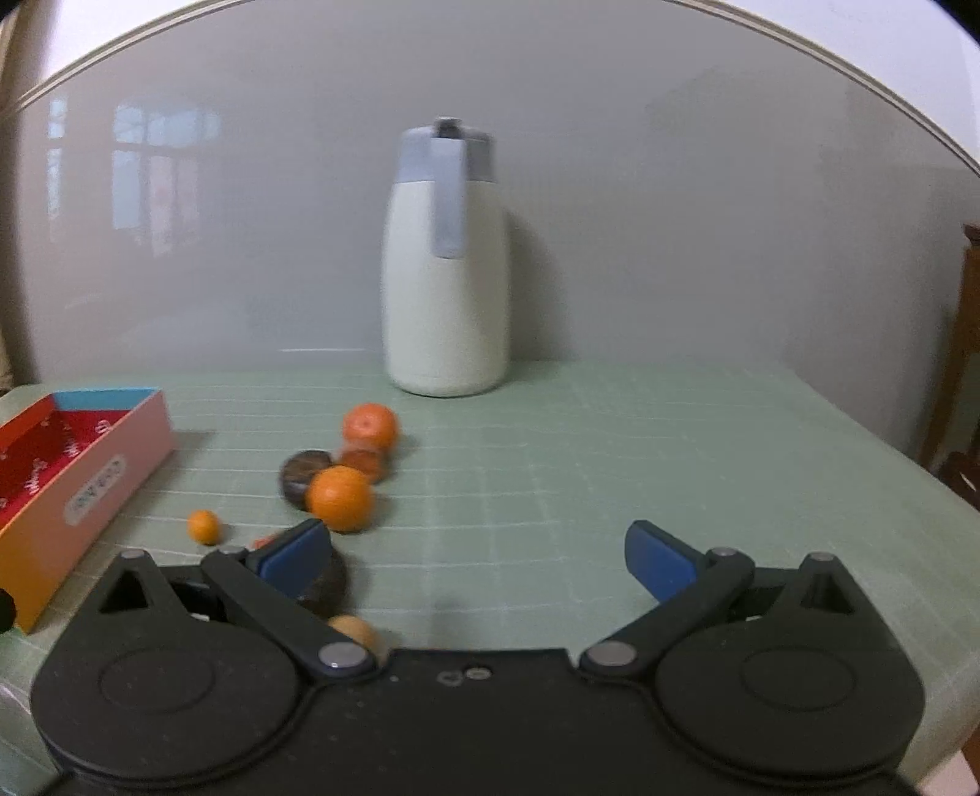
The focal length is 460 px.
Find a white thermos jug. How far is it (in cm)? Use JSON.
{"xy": [444, 269], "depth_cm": 38.0}
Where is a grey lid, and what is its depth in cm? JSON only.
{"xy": [416, 142], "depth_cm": 34.6}
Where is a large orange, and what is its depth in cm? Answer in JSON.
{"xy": [338, 496], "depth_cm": 23.9}
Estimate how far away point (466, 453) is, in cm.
34.0
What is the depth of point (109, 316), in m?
0.488
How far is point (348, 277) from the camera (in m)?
0.495
